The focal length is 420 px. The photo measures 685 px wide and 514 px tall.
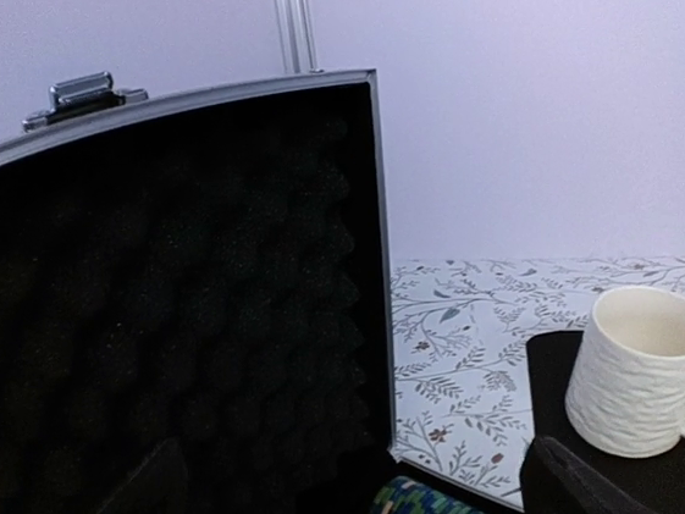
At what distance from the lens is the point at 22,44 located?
0.659 feet

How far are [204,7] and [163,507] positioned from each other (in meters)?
0.395

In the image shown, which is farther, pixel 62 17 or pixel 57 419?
pixel 62 17

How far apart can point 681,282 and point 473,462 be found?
35.6cm

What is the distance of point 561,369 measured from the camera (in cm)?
30.8

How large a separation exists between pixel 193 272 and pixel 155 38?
279 mm

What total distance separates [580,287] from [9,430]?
49.4cm

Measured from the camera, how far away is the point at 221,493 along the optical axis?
0.141 meters

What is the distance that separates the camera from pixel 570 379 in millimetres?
268

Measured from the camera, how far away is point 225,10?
353 millimetres

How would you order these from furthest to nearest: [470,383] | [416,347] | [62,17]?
[416,347] → [470,383] → [62,17]

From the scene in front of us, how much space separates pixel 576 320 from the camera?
366 millimetres

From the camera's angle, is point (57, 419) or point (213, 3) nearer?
point (57, 419)

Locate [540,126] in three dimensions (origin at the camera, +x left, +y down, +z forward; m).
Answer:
(-0.235, -0.156, 0.441)

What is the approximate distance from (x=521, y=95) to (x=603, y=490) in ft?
1.537

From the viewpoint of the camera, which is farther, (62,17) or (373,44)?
(373,44)

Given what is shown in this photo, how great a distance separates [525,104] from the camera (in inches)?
17.18

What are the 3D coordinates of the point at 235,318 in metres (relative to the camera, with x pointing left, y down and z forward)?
(0.036, 0.020, 0.136)

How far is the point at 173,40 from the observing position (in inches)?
12.18

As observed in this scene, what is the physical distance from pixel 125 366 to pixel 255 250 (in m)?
0.056

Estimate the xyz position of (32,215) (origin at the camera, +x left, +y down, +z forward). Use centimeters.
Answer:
(7.3, -1.0, 7.9)

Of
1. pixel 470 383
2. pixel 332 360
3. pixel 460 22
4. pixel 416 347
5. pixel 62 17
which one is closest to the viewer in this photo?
pixel 332 360

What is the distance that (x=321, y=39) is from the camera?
0.476 metres
